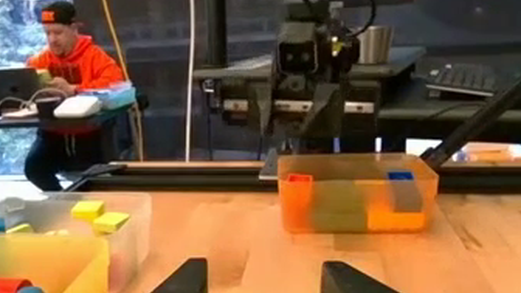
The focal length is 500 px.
Which border of the image, right or left, is nearer to the orange bin at (366, 193)?
=> right
The orange bin at (366, 193) gets reached by a sideways scan starting at the image centre if the scan goes which way, right or left?
=> right
